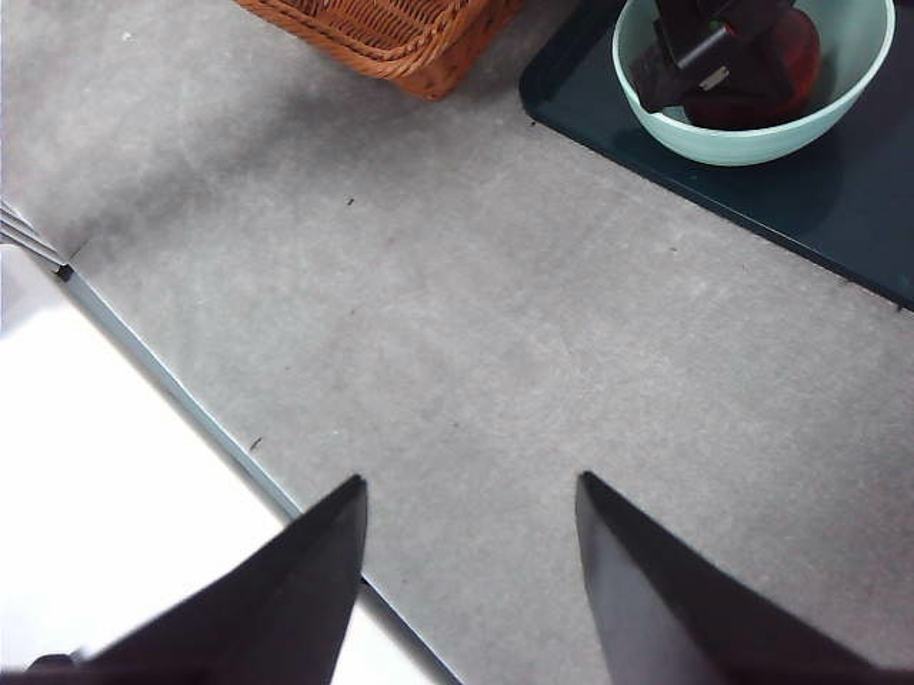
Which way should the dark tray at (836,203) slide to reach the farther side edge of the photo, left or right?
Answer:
Left
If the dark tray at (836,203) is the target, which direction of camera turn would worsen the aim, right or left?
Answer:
Left
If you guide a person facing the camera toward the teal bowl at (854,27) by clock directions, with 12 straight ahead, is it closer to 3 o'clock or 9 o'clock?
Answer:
9 o'clock
